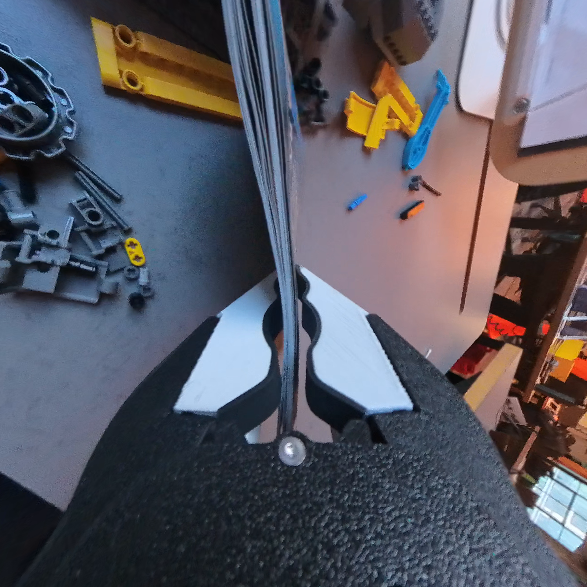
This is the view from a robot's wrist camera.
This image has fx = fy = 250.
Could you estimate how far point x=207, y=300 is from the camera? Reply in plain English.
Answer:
Somewhere near 0.180 metres.
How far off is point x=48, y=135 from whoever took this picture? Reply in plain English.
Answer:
The depth is 0.103 metres.
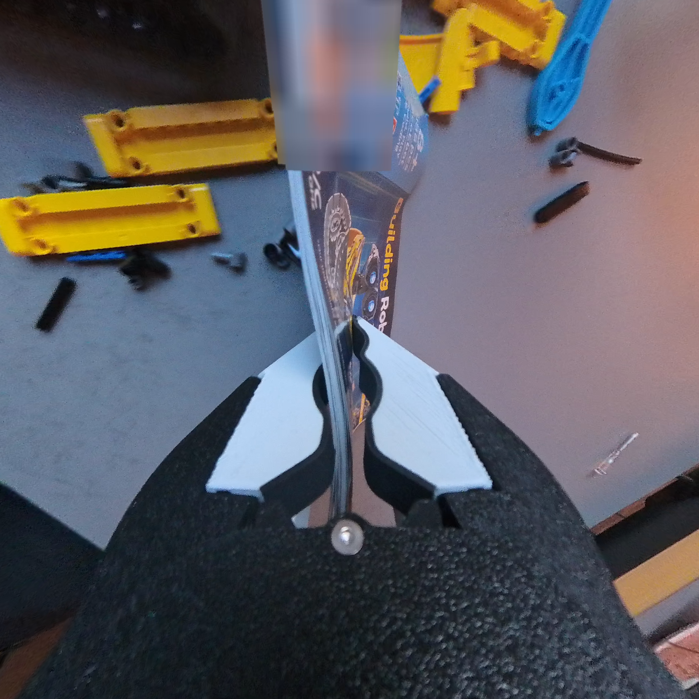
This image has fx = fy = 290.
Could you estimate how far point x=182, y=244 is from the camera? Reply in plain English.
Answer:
Somewhere near 0.154 metres.
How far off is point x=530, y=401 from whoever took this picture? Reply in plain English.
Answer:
The depth is 0.268 metres.
